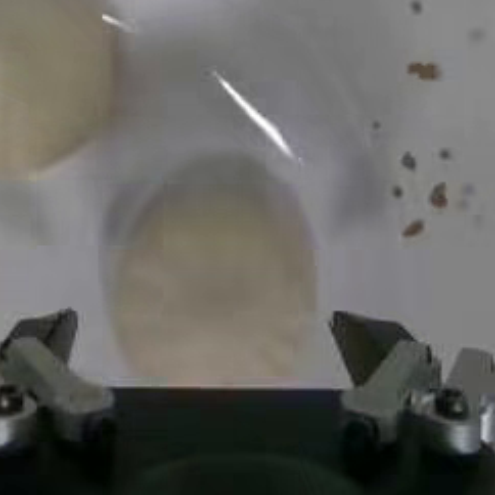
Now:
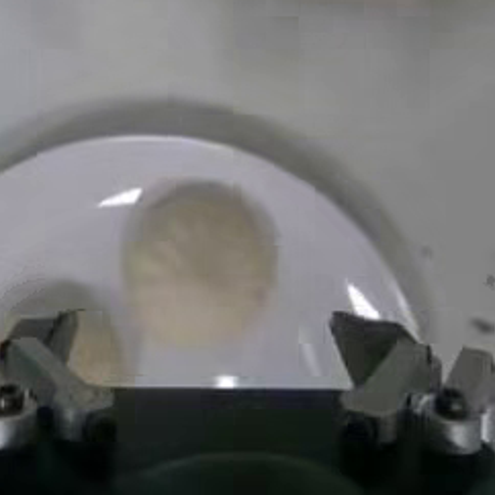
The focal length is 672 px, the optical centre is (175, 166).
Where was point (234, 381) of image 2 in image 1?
[94, 233]
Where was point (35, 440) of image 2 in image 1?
on the gripper
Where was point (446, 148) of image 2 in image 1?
out of view
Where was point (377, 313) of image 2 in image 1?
[263, 98]
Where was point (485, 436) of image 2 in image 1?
on the gripper
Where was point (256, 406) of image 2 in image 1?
on the gripper
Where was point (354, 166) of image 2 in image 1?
out of view
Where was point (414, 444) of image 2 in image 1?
on the gripper
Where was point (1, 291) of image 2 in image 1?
out of view
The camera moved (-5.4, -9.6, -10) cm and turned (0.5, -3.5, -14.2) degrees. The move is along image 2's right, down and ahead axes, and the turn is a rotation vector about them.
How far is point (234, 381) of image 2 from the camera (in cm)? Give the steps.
Same point in image 1: (94, 233)
Lens distortion: small
Without the rotation = (94, 233) rotated by (-0.5, 3.5, 14.2) degrees = (120, 222)
Shift in y = 222 - 381 = -159 px
Pixels from centre = 222 - 166 = 56 px
Depth = (focal length * move down - pixels from centre * move ahead) / shift = (672 * (-9.6) - 56 * (-10)) / (-159) = (-6451.2 - (-560)) / (-159) = -5891.2 / (-159) = 37.1 cm
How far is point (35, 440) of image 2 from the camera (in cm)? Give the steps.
Same point in image 1: it moves with the camera, so can't triangulate
Depth by eye: about 14.2 cm
